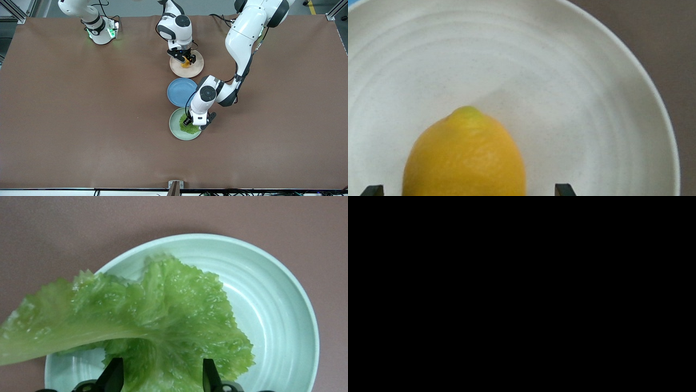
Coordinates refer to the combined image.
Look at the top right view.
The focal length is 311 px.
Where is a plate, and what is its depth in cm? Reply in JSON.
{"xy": [600, 102], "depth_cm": 16.6}
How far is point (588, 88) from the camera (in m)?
0.17
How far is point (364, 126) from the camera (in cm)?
18.5
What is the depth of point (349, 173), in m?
0.19
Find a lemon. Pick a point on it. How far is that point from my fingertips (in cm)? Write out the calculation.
Where the fingertips would meet: at (469, 191), depth ≈ 16.4 cm
Lemon: at (464, 193), depth ≈ 13.8 cm
Forward = object depth - fingertip depth = 13.8 - 16.4 = -2.6 cm
Right of the fingertips ≈ -0.1 cm
Down from the fingertips ≈ -0.9 cm
Distance = √(forward² + right² + down²) = √((-2.6)² + (-0.1)² + (-0.9)²) = 2.8 cm
